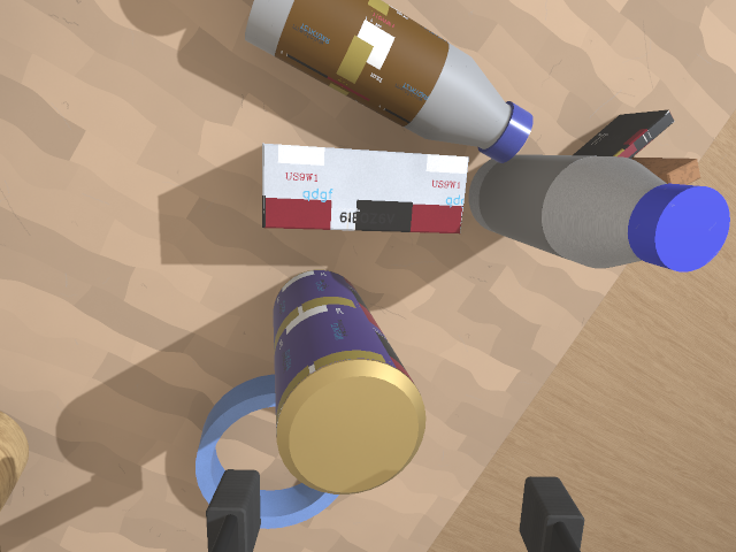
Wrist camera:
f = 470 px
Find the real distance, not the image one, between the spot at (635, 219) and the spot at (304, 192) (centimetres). roughly 13 centimeters
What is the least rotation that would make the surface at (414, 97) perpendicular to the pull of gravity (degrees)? roughly 31°
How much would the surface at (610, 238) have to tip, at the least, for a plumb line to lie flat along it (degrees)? roughly 22°
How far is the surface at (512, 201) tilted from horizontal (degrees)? roughly 90°
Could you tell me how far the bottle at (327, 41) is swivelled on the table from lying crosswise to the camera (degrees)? roughly 26°
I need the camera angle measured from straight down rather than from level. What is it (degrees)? roughly 19°
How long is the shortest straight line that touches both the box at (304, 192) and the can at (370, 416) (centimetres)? roughly 3 centimeters
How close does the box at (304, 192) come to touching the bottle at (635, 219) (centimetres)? roughly 3 centimeters
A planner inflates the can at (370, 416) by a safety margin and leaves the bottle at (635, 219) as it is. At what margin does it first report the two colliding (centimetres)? roughly 9 centimeters
